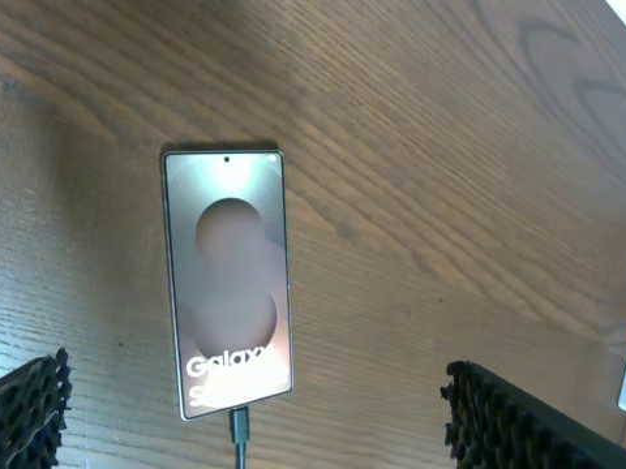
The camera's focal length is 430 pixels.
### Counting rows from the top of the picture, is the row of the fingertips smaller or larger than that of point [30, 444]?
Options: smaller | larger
smaller

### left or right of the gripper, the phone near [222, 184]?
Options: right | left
left

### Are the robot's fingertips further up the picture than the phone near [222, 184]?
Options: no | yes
no

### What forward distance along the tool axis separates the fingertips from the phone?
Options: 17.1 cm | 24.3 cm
17.1 cm

